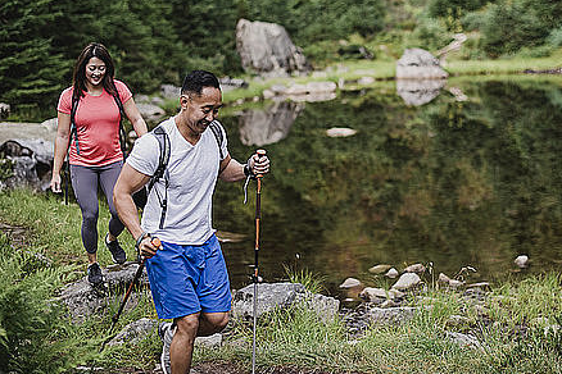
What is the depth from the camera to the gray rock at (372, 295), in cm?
803.9
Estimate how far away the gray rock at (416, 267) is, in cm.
903.9
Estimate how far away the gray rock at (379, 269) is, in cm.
913.7
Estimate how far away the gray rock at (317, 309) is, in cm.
668.0
